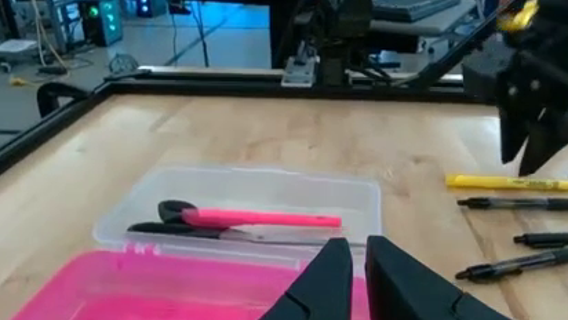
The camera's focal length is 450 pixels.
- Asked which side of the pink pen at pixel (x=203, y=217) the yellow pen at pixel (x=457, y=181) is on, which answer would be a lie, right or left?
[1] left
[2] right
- [1]
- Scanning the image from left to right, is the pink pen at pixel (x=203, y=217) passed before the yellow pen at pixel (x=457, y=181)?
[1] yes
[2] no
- [1]
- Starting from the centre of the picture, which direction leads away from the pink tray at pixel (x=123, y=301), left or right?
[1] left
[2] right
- [2]
